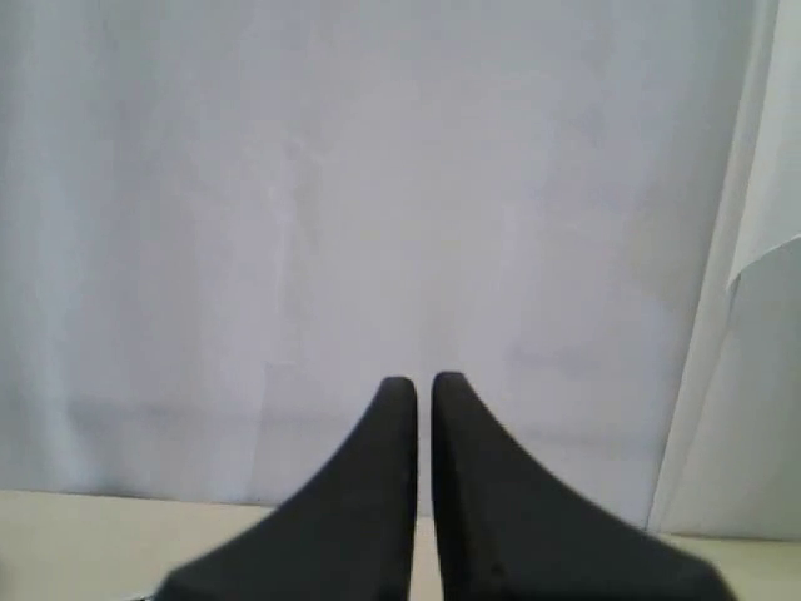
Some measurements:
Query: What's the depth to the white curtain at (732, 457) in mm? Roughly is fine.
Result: 705
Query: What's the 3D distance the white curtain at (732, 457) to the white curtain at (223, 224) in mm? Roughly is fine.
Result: 632
